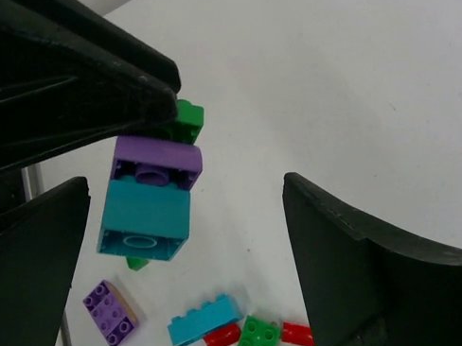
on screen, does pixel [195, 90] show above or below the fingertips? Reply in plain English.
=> In the image, pixel [195, 90] is above the fingertips.
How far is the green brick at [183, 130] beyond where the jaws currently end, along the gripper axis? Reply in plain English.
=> 1.4 cm more.
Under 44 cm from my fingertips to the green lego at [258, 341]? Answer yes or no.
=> yes
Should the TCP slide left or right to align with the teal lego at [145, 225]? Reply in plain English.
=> I'd say left.
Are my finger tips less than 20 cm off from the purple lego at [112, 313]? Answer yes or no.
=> no
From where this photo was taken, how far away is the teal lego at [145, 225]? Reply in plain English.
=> Roughly 13.1 cm.
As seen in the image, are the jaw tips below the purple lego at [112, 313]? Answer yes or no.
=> No.
